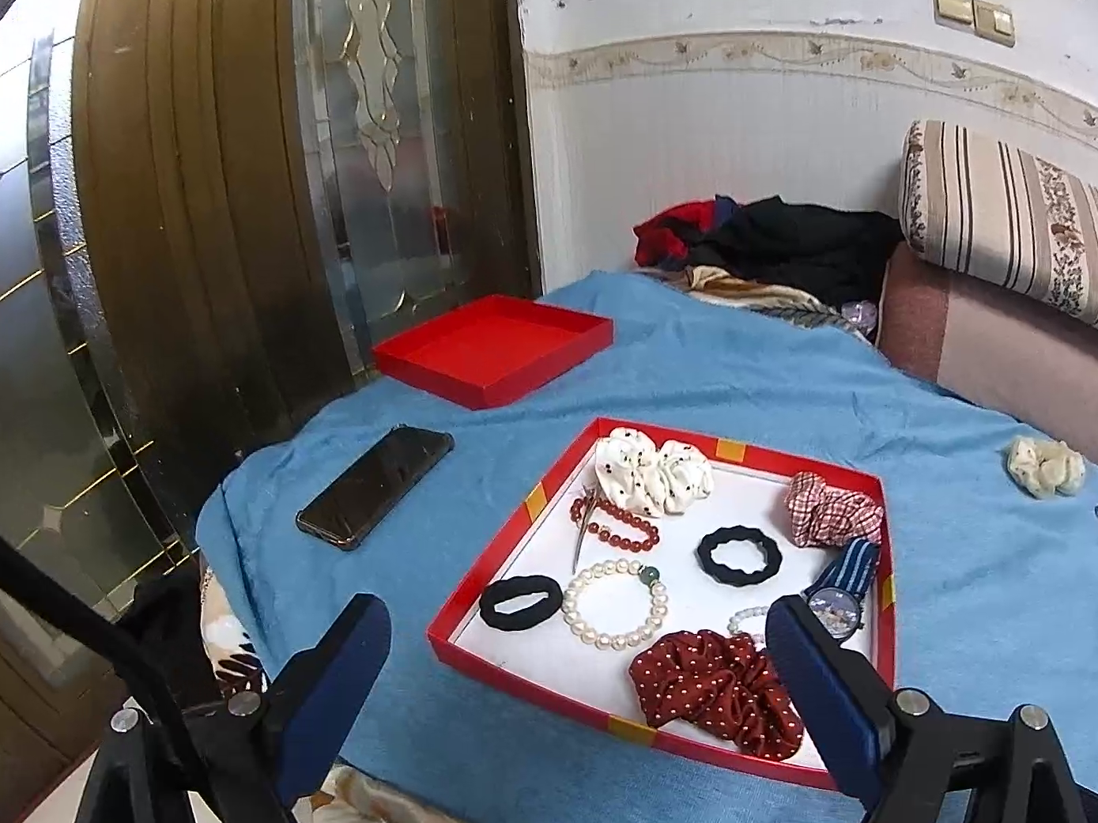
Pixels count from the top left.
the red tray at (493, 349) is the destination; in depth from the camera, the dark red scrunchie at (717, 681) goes farther
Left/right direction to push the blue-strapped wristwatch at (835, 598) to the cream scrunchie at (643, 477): left.
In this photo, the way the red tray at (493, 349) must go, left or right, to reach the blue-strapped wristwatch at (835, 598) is right.
